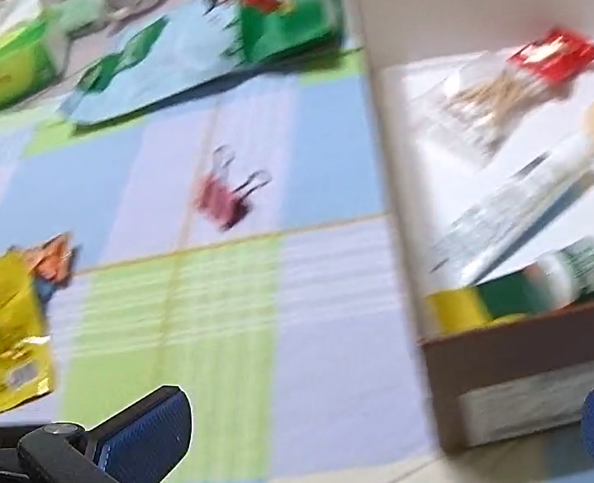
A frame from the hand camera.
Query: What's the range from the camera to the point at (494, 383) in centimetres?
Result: 23.4
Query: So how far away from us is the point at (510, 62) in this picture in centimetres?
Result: 43.6
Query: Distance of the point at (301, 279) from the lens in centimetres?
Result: 39.3
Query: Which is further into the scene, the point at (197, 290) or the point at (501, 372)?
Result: point at (197, 290)
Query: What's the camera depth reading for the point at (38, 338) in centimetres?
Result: 40.9
